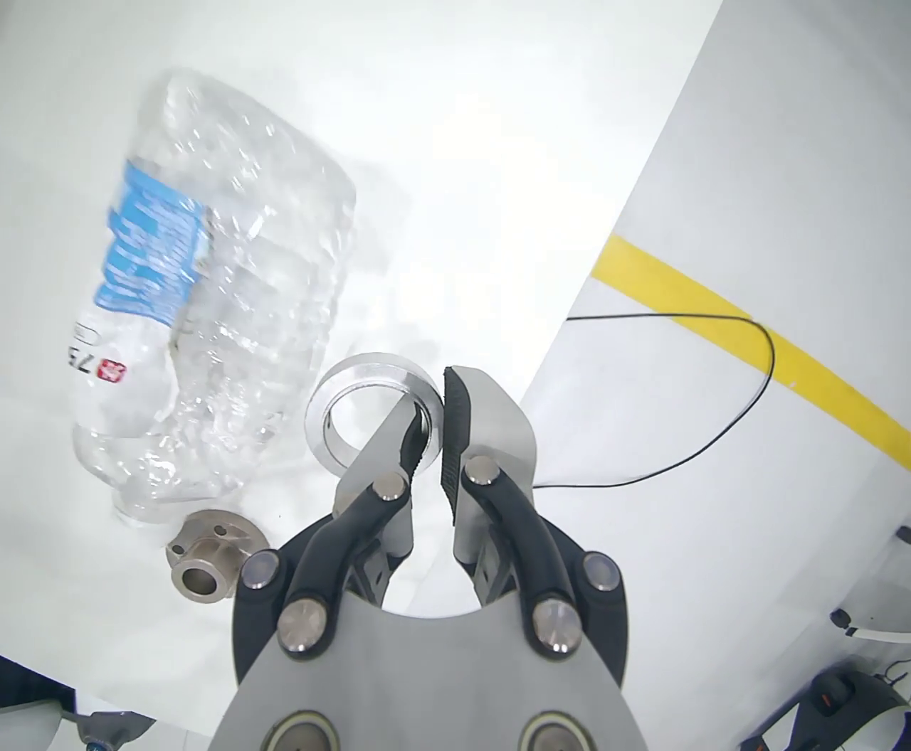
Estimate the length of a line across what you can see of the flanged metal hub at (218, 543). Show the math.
Actual size ≈ 4.5 cm
Opposite edges: (182, 594), (239, 516)
Apparent size = √((239 - 182)² + (594 - 516)²) = 97 px
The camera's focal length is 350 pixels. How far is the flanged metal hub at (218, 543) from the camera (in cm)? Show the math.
Distance = focal length × actual size / apparent size = 350 × 4.5 / 97 = 16.2 cm
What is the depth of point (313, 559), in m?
0.067
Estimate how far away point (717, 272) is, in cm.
76.7
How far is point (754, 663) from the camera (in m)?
1.028
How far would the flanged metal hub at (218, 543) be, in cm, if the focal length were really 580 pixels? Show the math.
Distance = focal length × actual size / apparent size = 580 × 4.5 / 97 = 26.9 cm
